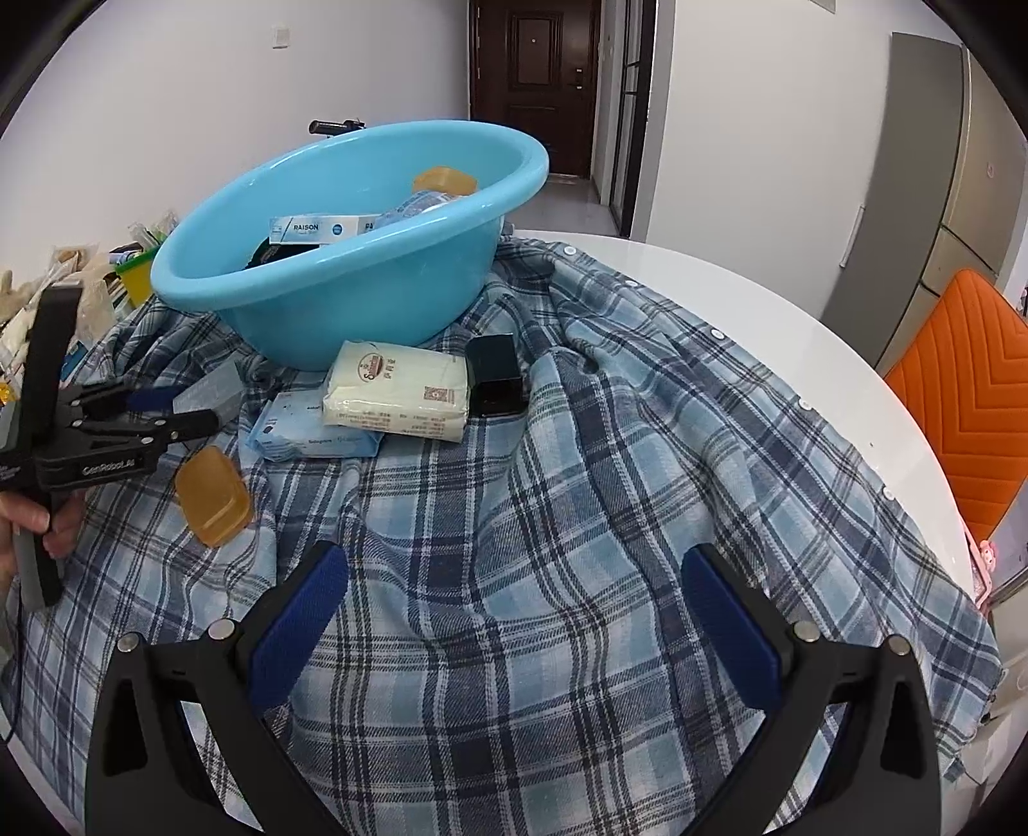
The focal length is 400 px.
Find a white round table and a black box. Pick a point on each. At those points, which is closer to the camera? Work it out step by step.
White round table: at (804, 322), depth ~ 34.0 cm
Black box: at (493, 383), depth ~ 21.3 cm
Comparison: 21.3 < 34.0
Answer: black box
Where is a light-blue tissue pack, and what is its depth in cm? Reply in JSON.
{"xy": [309, 431], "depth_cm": 19.4}
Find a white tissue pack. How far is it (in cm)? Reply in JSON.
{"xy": [399, 390], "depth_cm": 19.6}
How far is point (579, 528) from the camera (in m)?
0.179
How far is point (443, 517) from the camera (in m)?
0.190
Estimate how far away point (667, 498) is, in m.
0.179
